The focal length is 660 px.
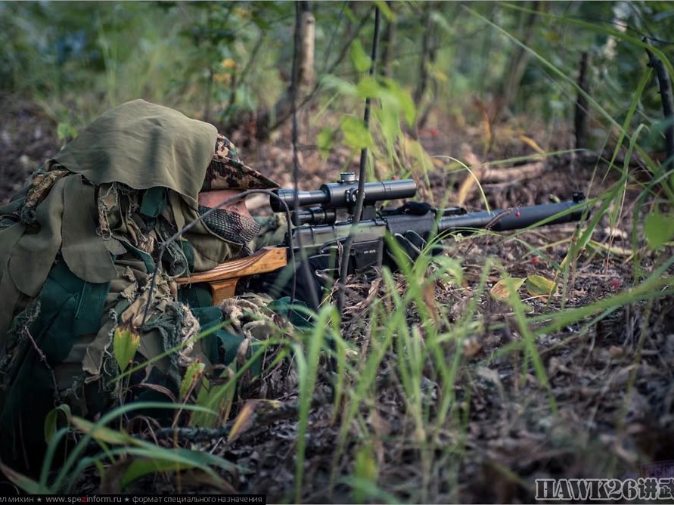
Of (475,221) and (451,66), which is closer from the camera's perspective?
(475,221)

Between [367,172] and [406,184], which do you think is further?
[367,172]

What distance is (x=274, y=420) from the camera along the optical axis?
7.01 ft

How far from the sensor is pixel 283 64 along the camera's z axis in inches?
295

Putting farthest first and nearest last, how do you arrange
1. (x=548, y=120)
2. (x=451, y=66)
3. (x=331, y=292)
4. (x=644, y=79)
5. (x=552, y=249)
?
(x=451, y=66) → (x=548, y=120) → (x=552, y=249) → (x=331, y=292) → (x=644, y=79)

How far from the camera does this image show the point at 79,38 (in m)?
7.25

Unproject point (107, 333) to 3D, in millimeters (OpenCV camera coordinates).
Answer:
(-868, 305, 2502)

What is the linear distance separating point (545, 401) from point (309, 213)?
155 cm

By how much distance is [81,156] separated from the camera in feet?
9.08

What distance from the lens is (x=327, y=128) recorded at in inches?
84.8

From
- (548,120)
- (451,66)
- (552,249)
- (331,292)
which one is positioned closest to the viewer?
(331,292)

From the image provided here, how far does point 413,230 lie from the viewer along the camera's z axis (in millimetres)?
3285

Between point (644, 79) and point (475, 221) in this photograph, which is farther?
point (475, 221)

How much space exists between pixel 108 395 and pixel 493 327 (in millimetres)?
1421

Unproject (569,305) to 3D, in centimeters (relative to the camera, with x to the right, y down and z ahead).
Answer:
(95, 22, 272)

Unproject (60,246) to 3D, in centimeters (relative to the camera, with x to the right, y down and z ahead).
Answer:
(-109, -2, 260)

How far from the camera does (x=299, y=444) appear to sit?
5.99 ft

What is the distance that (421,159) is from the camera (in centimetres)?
380

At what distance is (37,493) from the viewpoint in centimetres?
189

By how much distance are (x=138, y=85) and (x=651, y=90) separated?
431 cm

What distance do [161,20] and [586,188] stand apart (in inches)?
250

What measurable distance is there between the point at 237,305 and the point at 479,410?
1.20 m

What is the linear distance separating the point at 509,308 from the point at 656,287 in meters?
0.53
